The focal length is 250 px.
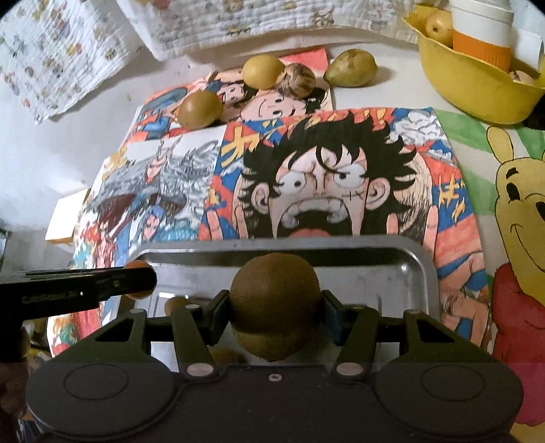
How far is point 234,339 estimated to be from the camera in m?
0.195

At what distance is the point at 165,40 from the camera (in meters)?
0.262

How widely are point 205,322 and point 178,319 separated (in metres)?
0.016

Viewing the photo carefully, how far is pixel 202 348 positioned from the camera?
66 millimetres

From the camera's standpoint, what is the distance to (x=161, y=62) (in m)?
0.361

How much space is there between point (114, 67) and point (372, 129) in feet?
1.471

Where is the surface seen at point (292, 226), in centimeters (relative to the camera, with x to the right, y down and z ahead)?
(1.5, -0.7, 22.8)

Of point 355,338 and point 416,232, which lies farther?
point 416,232

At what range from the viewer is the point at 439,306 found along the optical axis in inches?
5.90

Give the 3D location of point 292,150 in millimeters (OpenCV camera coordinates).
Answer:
(18, -91, 266)

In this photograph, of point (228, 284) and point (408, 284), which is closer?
point (408, 284)

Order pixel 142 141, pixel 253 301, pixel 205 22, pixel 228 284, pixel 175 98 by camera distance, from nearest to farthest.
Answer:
pixel 253 301 → pixel 228 284 → pixel 205 22 → pixel 142 141 → pixel 175 98

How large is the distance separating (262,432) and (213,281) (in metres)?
0.194

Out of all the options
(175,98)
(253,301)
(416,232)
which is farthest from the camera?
(175,98)

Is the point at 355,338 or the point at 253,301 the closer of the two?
the point at 355,338

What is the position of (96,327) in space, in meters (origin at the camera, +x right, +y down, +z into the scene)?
(-0.219, 0.114, 0.241)

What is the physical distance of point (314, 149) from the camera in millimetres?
256

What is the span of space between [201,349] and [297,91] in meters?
0.303

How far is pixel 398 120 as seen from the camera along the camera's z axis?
0.244 meters

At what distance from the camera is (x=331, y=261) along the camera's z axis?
20.0 cm

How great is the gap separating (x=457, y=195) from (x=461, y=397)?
197 millimetres

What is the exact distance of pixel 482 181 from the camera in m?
0.188

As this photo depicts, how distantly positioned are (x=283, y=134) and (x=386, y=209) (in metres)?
0.147
